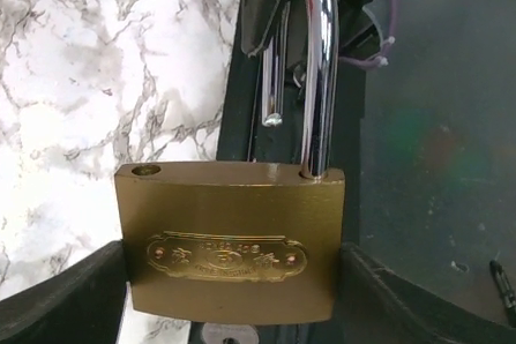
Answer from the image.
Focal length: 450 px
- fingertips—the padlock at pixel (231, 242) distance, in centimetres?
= 2.0
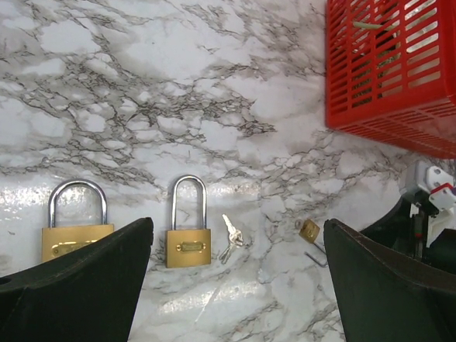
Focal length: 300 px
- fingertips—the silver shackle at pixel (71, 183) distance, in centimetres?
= 25.6
